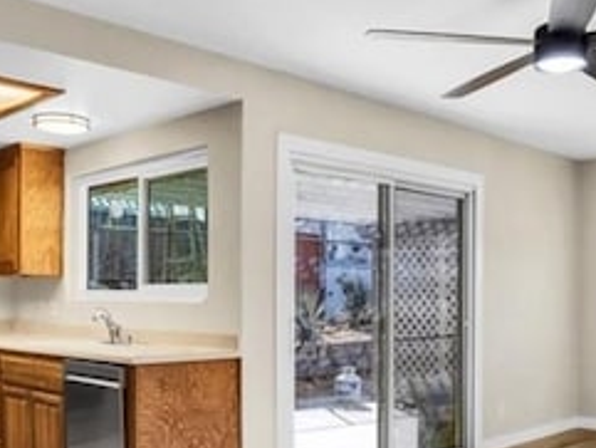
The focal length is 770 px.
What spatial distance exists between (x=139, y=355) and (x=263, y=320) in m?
0.65

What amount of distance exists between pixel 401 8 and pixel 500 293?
2957 millimetres

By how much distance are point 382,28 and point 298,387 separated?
207cm

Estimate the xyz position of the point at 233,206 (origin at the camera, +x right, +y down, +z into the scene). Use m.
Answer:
(-0.31, -0.08, 4.21)

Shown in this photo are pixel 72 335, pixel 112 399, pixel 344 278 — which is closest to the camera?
pixel 112 399

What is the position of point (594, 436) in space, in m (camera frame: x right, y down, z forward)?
(2.43, 1.74, 5.85)

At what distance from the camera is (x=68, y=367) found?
431cm

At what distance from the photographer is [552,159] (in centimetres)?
625

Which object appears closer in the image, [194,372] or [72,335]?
[194,372]

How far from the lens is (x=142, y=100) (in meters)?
4.30

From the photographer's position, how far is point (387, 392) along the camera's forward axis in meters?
4.86

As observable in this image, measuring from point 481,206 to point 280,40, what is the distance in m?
2.32

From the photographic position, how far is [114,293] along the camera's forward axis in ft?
17.6

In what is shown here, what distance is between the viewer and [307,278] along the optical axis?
4.62 metres

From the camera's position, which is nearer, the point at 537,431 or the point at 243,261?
the point at 243,261

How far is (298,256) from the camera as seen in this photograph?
14.9 ft

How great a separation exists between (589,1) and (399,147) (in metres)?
2.37

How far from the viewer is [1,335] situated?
20.7ft

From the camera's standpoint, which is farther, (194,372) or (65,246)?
(65,246)

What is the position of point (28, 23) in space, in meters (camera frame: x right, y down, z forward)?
(-1.07, -0.80, 3.50)

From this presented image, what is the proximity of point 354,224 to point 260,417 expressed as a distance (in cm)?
139

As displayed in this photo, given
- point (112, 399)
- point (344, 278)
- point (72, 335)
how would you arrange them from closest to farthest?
1. point (112, 399)
2. point (344, 278)
3. point (72, 335)

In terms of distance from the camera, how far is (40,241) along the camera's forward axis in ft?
18.9
